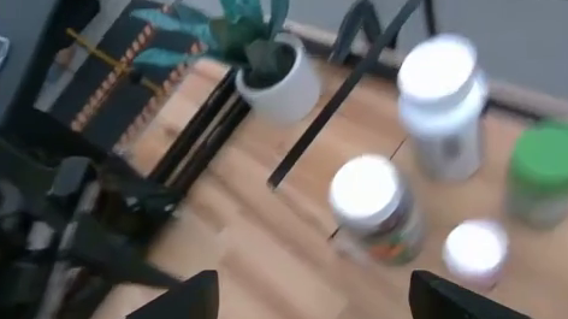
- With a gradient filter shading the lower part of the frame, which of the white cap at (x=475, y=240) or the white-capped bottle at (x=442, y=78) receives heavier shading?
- The white cap.
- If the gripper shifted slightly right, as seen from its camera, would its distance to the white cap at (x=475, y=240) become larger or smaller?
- Smaller.
